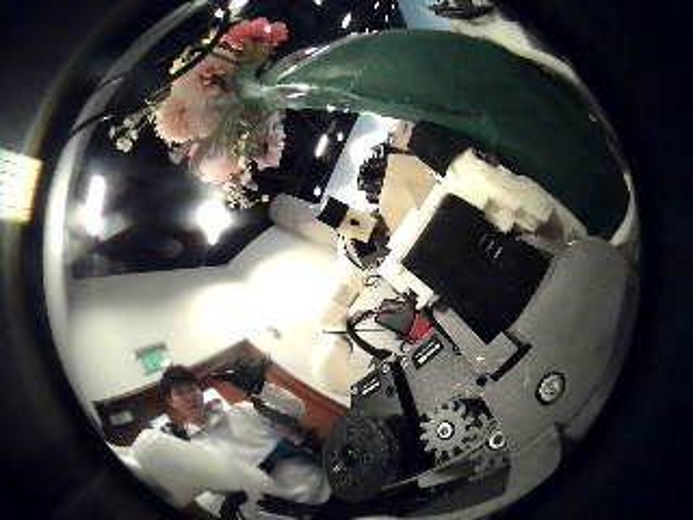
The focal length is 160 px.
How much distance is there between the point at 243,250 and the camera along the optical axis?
2651 mm

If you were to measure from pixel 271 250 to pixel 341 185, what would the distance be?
102.19 inches

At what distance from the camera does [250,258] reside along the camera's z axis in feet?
8.291

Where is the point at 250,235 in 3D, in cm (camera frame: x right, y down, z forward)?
(-178.3, -41.5, 295.4)

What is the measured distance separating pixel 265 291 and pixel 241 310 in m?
0.465

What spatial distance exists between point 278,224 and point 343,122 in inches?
143.12

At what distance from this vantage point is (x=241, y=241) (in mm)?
2801

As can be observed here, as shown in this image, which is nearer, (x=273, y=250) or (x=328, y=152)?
(x=273, y=250)

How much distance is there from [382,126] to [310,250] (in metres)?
4.093

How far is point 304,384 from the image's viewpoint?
129.2 centimetres

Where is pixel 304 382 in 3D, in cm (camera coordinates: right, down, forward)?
(-35.1, 122.3, 130.9)

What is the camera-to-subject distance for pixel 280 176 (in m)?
3.113

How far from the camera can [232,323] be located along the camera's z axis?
1.476 m

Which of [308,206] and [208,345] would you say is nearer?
[208,345]

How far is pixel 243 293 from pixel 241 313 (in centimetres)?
33.9

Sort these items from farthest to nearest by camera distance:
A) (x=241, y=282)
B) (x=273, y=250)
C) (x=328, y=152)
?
(x=328, y=152) > (x=273, y=250) > (x=241, y=282)

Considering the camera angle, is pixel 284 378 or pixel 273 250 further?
pixel 273 250

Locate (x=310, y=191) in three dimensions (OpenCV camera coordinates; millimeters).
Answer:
(-798, -1726, 4165)

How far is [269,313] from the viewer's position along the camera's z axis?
72.20 inches

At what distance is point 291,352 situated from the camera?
1.513 meters

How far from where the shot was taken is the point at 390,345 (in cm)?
189.2

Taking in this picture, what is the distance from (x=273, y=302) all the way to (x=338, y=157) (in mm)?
4167

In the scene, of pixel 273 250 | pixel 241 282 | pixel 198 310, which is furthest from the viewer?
pixel 273 250
